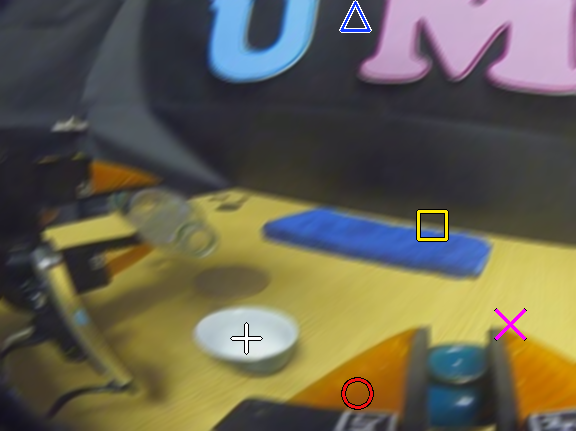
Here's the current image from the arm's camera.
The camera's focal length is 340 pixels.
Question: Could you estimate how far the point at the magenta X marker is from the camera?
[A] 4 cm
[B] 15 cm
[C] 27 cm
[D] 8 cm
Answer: C

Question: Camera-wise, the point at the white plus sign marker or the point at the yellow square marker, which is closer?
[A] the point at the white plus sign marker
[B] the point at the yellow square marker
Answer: A

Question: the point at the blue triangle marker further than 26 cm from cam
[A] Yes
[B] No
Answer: A

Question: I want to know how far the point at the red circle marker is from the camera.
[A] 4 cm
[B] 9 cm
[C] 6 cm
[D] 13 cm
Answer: B

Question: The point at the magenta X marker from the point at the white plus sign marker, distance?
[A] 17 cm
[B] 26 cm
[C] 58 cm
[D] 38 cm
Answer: B

